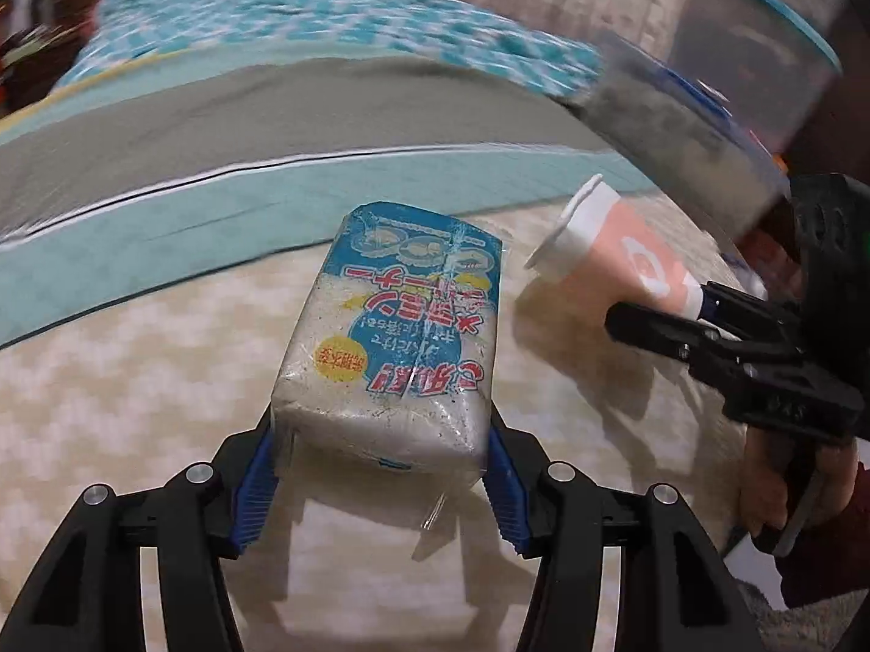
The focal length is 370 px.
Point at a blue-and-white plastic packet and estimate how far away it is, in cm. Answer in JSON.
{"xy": [398, 341], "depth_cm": 10.8}
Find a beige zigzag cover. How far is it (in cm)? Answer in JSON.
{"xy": [87, 420], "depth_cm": 11.2}
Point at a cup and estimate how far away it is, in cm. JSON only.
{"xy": [617, 250], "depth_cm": 13.5}
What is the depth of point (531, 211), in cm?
26.3
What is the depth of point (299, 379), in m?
0.10
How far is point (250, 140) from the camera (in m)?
0.25
